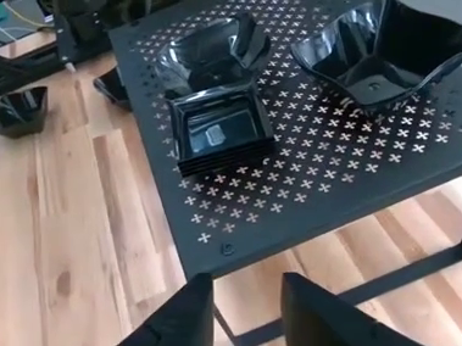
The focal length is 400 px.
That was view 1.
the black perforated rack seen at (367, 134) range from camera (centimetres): 26
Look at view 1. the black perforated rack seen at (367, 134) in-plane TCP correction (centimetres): right by 9, up by 2
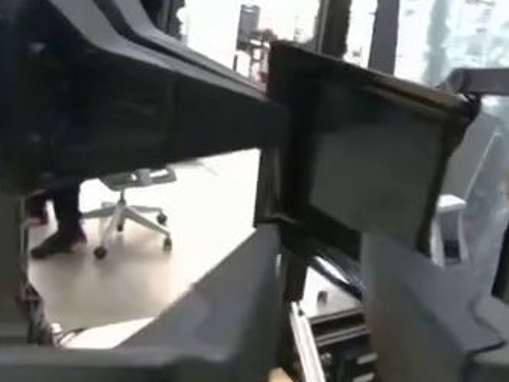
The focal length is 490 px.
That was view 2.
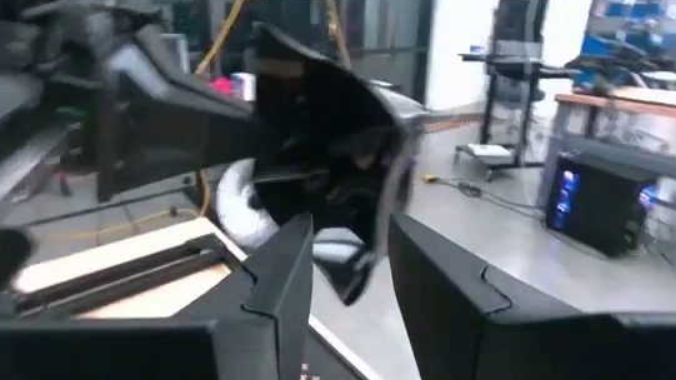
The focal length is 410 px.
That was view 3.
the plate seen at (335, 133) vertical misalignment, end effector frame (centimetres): up by 1
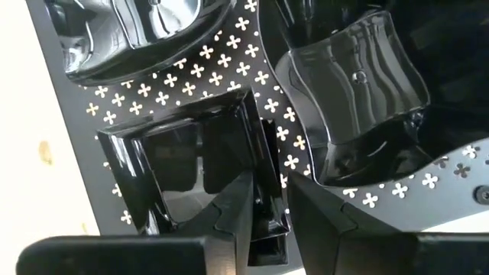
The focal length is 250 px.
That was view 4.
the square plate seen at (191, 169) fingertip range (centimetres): 4
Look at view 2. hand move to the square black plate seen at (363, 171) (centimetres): right by 1, up by 1, forward by 2
